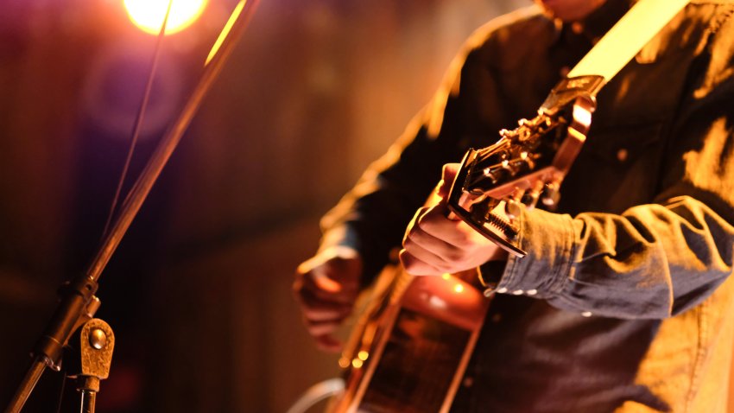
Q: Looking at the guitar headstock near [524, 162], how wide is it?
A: 6.8cm
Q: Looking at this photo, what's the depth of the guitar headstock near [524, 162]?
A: 92.9cm
